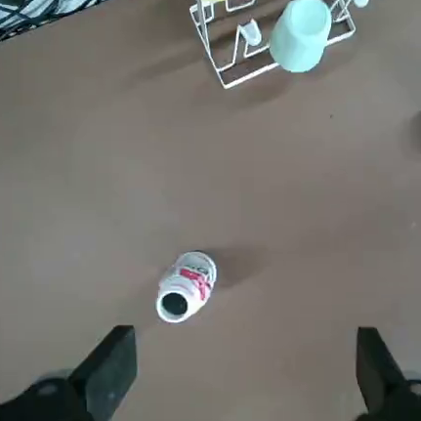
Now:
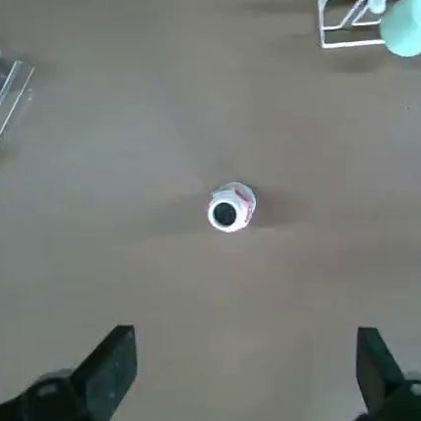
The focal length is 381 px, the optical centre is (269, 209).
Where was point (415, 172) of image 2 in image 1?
[361, 175]
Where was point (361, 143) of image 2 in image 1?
[298, 166]
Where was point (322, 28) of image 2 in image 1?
[217, 71]
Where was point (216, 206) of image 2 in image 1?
[163, 299]
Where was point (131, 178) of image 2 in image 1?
[79, 287]
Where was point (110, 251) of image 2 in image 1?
hidden
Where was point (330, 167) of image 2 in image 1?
[276, 202]
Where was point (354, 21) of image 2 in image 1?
[244, 54]
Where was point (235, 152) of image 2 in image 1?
[176, 222]
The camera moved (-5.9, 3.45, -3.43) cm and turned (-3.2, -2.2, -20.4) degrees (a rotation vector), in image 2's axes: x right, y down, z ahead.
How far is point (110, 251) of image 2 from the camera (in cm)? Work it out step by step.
Same point in image 1: hidden, so can't triangulate
Estimated depth ≈ 63.5 cm
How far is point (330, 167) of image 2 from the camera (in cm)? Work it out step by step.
Same point in image 1: (276, 202)
Lens distortion: small
Without the rotation = (276, 202) rotated by (3.2, 2.2, 20.4) degrees = (296, 187)
Disparity in x = 296 − 330 = -34 px
Pixels from centre = 296 − 269 = 27 px
Depth = (focal length × move right − pixels from centre × move ahead) ÷ disparity = (381 × (-5.9) − 27 × (-3.43)) ÷ (-34) = (-2247.9 − (-92.61)) ÷ (-34) = -2155.29 ÷ (-34) = 63.4 cm
